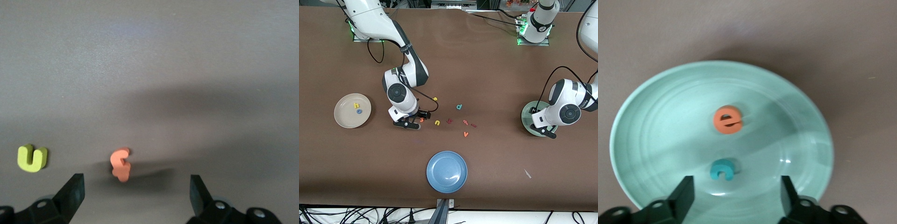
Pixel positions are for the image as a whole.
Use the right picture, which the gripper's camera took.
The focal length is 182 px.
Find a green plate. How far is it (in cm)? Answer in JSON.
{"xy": [654, 116], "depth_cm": 15.9}
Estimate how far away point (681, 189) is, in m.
0.13
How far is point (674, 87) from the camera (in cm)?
14.6
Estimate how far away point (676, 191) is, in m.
0.13
